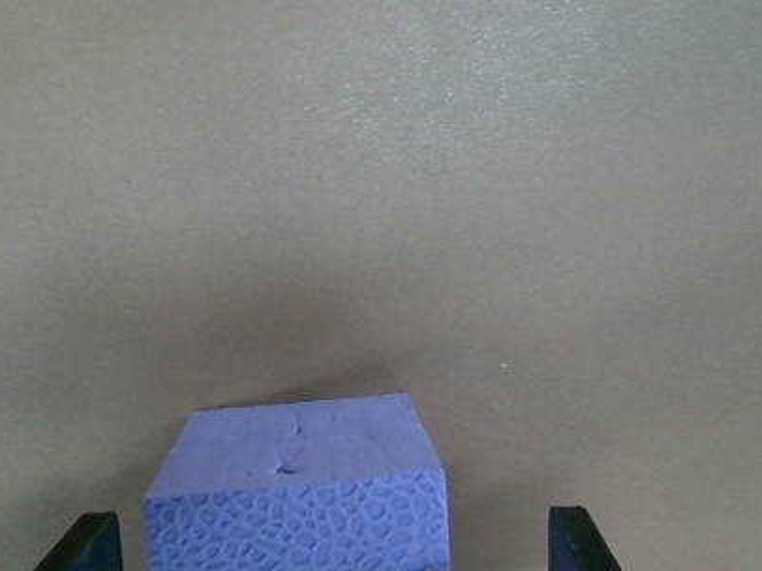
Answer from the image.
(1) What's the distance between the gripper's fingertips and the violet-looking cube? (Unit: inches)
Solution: 0.8
